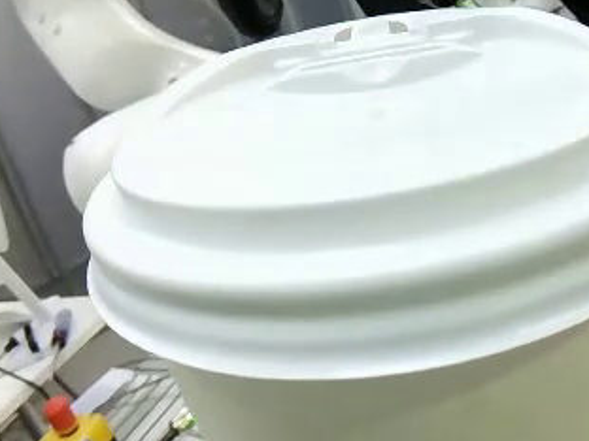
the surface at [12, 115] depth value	348.6 cm
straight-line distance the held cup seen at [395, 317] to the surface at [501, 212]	1.4 cm
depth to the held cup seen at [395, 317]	6.2 cm
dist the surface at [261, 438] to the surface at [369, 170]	3.3 cm
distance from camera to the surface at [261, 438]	7.6 cm
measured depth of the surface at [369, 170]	6.7 cm
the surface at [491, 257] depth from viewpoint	6.0 cm
